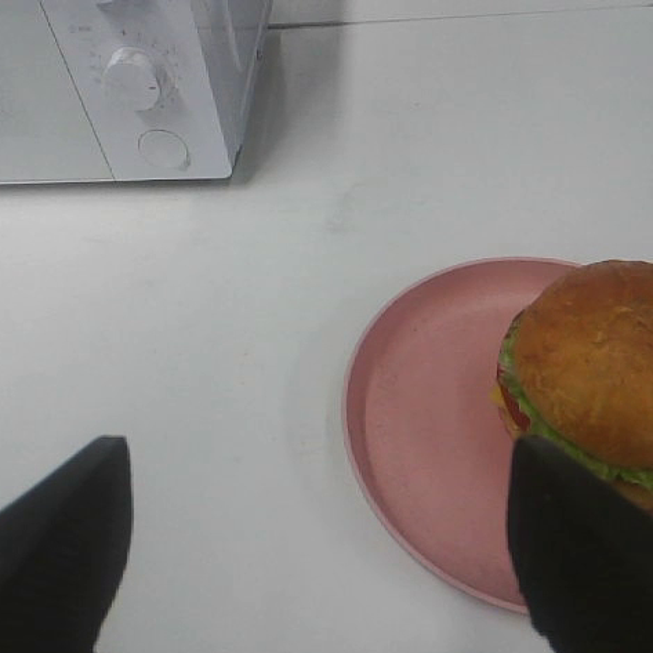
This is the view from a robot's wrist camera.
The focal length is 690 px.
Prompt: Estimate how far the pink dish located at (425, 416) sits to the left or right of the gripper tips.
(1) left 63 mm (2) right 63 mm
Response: 2

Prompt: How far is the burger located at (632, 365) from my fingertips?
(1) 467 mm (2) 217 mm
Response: 2

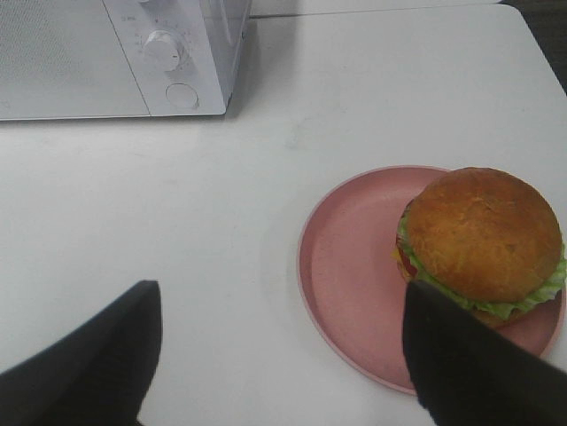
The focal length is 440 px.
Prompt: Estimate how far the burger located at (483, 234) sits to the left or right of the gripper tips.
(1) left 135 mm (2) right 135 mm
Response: 2

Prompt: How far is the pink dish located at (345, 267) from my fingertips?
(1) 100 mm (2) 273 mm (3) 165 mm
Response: 2

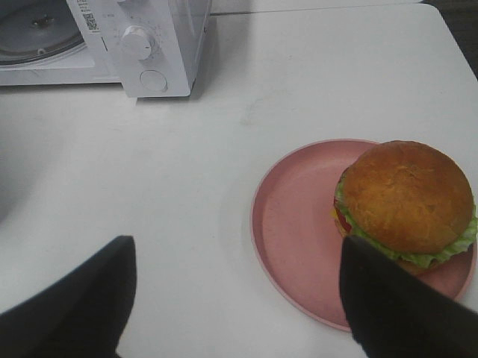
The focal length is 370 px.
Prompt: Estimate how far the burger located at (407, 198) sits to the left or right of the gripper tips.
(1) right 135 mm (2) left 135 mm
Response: 1

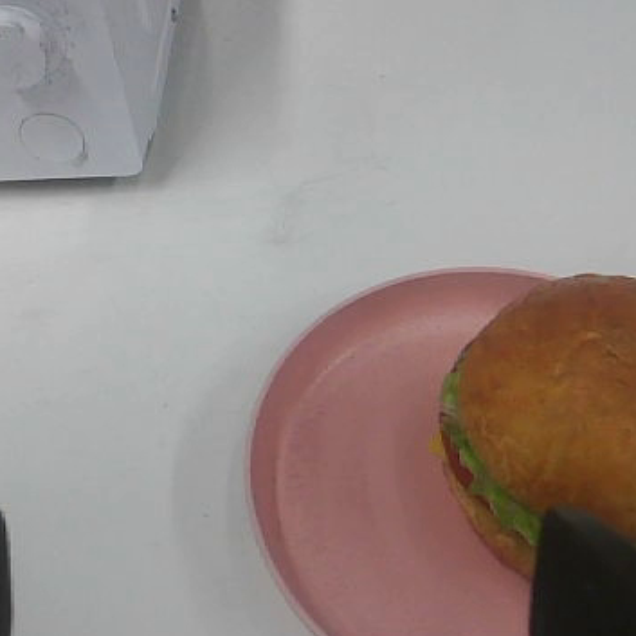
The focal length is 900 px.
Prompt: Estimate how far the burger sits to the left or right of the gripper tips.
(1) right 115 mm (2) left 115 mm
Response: 1

